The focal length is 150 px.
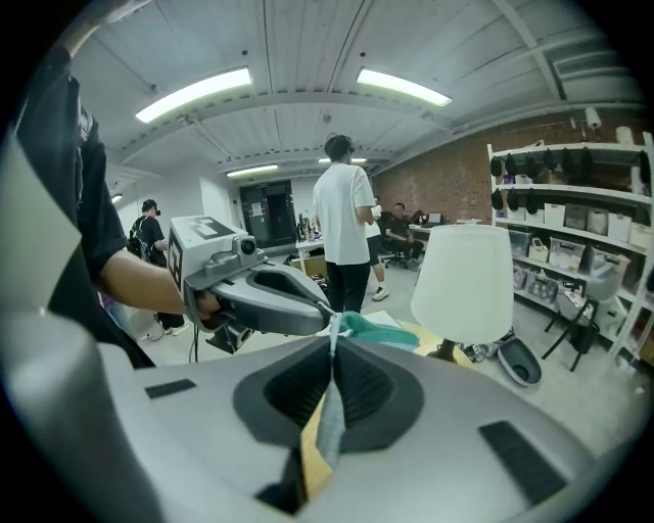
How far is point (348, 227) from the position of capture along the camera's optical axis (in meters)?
1.01

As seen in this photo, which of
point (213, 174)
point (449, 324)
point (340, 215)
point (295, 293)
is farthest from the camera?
point (213, 174)

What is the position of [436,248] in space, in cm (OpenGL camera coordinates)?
(18.4, 2.0, -24.2)

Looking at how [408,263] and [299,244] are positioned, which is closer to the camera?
[299,244]

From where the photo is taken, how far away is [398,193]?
4178 mm

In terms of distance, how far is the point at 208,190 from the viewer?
105.50 inches

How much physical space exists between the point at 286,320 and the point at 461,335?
0.26m

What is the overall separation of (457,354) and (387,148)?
15.877 feet

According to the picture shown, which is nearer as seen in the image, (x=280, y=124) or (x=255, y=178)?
(x=280, y=124)

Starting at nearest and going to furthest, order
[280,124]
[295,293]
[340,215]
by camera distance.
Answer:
[295,293] < [340,215] < [280,124]

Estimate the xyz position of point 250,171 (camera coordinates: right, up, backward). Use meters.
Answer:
(-1.934, 2.109, -3.108)

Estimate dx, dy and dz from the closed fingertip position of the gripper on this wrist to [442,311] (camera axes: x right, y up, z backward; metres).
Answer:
(0.190, -0.032, -0.111)

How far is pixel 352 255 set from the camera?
1055 mm

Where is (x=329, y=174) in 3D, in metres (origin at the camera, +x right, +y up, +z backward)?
(-0.022, 0.612, -1.014)

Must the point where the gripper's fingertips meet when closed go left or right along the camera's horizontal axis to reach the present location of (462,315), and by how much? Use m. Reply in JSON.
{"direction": "right", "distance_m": 0.211}

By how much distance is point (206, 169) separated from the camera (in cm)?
255.7

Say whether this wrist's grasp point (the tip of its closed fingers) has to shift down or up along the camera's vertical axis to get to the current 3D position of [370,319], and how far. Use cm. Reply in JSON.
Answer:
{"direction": "down", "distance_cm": 17.3}

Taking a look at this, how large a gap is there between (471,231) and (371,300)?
1990 millimetres

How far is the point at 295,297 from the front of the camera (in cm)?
12.6

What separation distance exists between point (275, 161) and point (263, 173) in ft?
3.91

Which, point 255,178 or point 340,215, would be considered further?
point 255,178

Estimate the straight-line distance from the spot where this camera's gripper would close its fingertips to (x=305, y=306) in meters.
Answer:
0.02

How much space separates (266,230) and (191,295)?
5703 mm

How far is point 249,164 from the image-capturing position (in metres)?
3.16

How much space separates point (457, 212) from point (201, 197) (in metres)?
5.13

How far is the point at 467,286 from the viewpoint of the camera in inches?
7.60

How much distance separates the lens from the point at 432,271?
247mm
